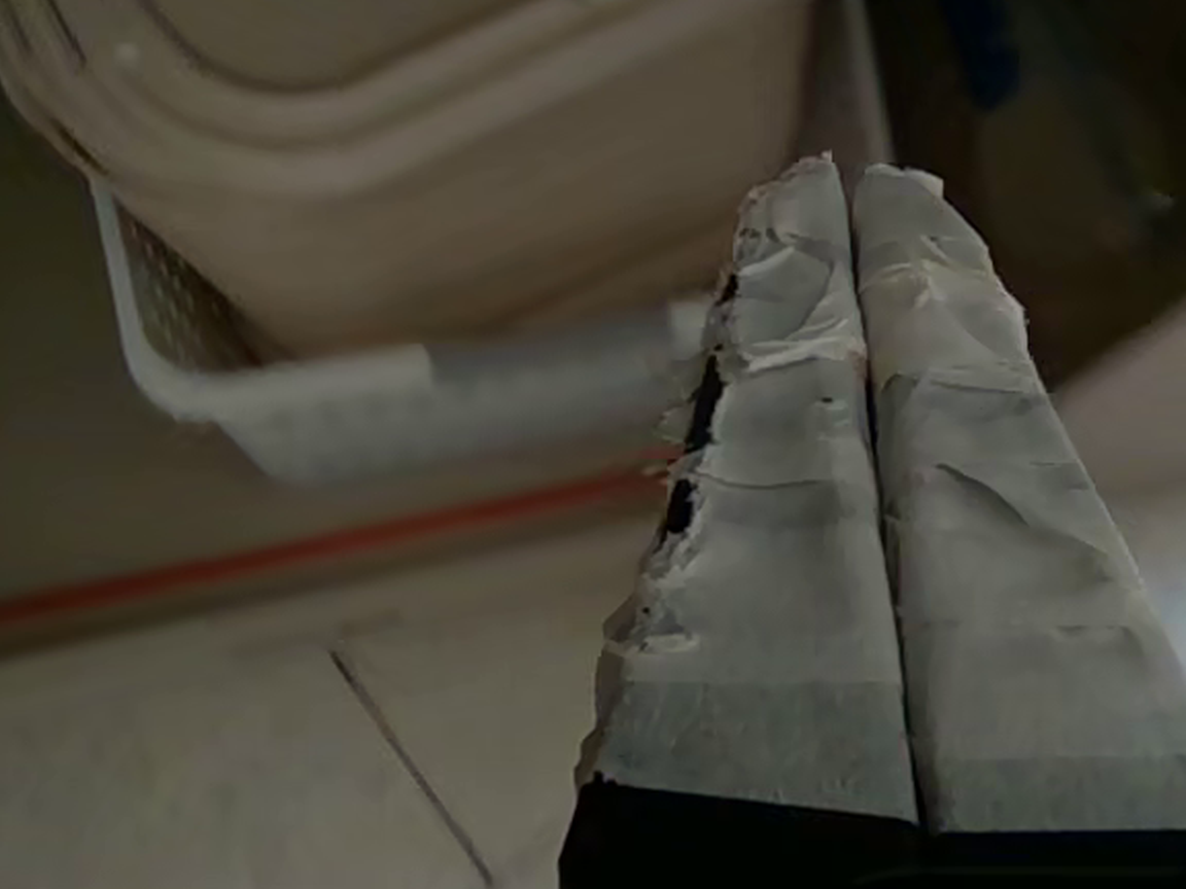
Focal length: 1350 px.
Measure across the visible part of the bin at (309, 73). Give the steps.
Actual size ≈ 22.2 cm
Edge pixels: (8, 94), (805, 39)
Apparent size = √((805 - 8)² + (94 - 39)²) = 799 px
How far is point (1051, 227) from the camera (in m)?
0.515
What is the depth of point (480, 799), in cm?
63.6
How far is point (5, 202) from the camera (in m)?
0.598
